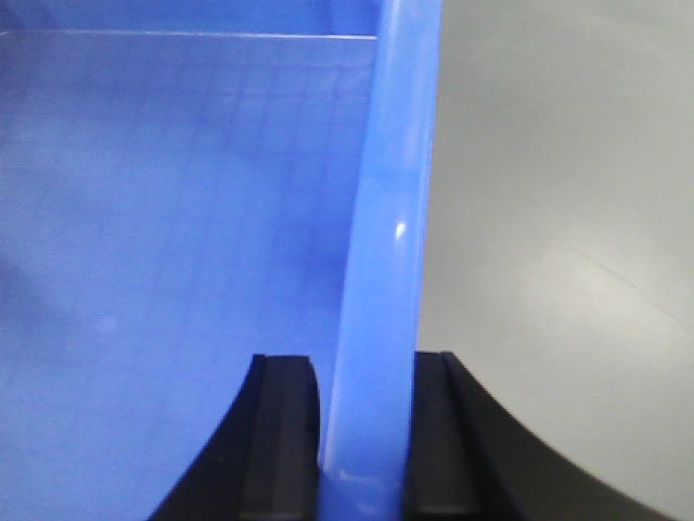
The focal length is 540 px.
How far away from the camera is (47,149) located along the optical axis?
31.8 cm

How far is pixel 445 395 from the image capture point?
9.9 cm

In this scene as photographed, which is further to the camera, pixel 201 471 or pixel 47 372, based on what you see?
pixel 47 372

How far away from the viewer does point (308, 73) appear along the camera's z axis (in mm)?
314

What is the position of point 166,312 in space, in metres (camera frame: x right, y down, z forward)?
(-0.094, 0.038, 0.275)

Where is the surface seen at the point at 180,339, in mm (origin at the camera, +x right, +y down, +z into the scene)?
(-85, 51, 269)

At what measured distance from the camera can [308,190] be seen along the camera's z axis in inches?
11.54

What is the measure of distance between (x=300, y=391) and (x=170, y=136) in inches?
9.83

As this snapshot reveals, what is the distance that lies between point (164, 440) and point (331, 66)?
8.67 inches

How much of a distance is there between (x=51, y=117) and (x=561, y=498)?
34.8 cm

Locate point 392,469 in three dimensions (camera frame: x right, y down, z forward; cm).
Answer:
(0.7, 3.8, 8.9)

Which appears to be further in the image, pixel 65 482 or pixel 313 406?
pixel 65 482

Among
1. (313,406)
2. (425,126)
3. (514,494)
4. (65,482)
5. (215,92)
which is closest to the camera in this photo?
(514,494)

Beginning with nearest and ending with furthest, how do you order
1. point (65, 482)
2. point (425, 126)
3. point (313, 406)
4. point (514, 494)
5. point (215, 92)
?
1. point (514, 494)
2. point (313, 406)
3. point (425, 126)
4. point (65, 482)
5. point (215, 92)

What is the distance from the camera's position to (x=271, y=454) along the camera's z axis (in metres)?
0.082

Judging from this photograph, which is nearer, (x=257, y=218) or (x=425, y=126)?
(x=425, y=126)

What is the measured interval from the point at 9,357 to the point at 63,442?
0.229 ft

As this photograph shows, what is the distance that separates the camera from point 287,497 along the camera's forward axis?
0.076 metres

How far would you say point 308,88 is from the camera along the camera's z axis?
1.021 feet

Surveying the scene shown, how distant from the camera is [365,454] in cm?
9.0

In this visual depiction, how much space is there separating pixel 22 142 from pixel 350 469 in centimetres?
32.0

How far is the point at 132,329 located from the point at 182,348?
0.097 ft

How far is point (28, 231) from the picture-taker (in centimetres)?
30.2
